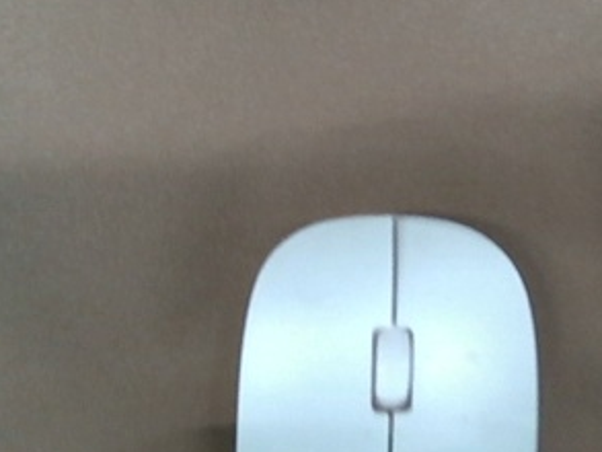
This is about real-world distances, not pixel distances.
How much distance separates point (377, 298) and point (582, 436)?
61mm

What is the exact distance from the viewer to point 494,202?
0.157m

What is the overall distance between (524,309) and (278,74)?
6.5 centimetres

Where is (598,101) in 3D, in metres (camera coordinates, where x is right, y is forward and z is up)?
(0.059, 0.152, 0.025)

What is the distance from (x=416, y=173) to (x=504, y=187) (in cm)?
1.8

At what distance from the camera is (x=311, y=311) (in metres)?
0.141

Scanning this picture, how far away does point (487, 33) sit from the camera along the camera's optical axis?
0.152 meters

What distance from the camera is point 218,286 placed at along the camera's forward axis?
0.164m

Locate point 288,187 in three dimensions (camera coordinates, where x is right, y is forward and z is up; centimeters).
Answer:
(-0.2, 15.9, 0.8)

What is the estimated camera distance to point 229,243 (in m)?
0.162

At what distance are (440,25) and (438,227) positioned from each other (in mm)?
40

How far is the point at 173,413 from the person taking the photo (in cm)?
16.9

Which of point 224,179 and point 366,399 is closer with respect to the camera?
point 366,399

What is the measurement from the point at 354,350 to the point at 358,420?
0.49 inches

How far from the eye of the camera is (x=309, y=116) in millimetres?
157

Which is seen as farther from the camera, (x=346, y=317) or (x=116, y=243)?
(x=116, y=243)

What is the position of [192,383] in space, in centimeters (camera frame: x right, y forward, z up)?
(-2.2, 16.7, -3.2)

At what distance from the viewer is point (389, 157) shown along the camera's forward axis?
15.7 cm

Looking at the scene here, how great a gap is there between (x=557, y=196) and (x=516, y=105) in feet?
0.066

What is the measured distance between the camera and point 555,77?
15.2cm
